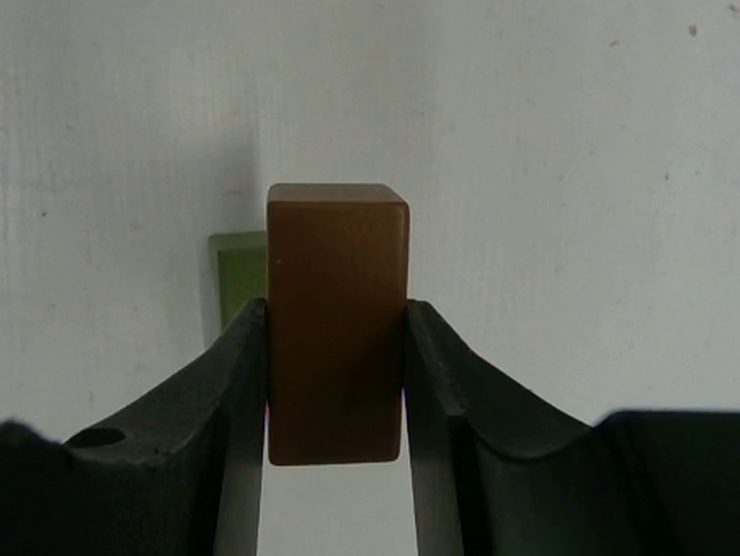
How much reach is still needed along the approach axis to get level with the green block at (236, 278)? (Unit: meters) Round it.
0.06
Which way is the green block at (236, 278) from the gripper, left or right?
left
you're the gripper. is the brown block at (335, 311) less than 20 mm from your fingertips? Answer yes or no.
yes
